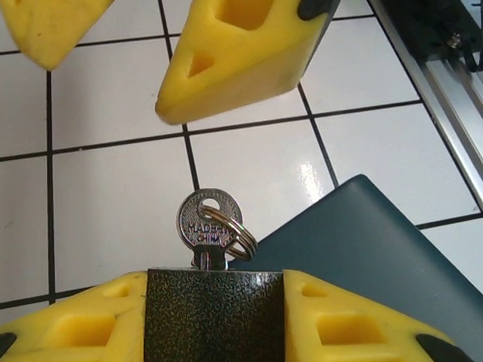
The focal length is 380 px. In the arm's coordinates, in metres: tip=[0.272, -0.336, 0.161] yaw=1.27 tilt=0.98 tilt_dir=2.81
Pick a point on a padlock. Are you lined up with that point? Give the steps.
Padlock: at (215, 327)
Going straight down, the gripper lands at: (209, 293)
Gap right in the image ≈ 0.000 m
Gap up in the image ≈ -0.008 m
Image right, in the arm's axes = (cos(yaw), sin(yaw)) = (cos(1.27), sin(1.27)) = (0.296, 0.955)
Image up, in the arm's axes = (-sin(yaw), cos(yaw)) = (-0.955, 0.296)
Move = gap right × image right + gap up × image up = 0.000 × (0.296, 0.955) + (-0.008) × (-0.955, 0.296) = (0.008, -0.002) m
New position = tip + move = (0.272, -0.336) + (0.008, -0.002) = (0.280, -0.338) m
Distance to move = √(0.008² + (-0.002)²) = 0.008 m
Lined up (within 0.02 m)? 0.008 < 0.02, so yes
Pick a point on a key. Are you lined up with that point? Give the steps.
Key: at (207, 223)
Going straight down, the gripper lands at: (209, 293)
Gap right in the image ≈ -0.001 m
Gap up in the image ≈ 0.019 m
Image right, in the arm's axes = (cos(yaw), sin(yaw)) = (cos(1.27), sin(1.27)) = (0.296, 0.955)
Image up, in the arm's axes = (-sin(yaw), cos(yaw)) = (-0.955, 0.296)
Move = gap right × image right + gap up × image up = -0.001 × (0.296, 0.955) + 0.019 × (-0.955, 0.296) = (-0.018, 0.005) m
New position = tip + move = (0.272, -0.336) + (-0.018, 0.005) = (0.254, -0.331) m
Distance to move = √((-0.018)² + 0.005²) = 0.019 m
Lined up (within 0.02 m)? 0.019 < 0.02, so yes
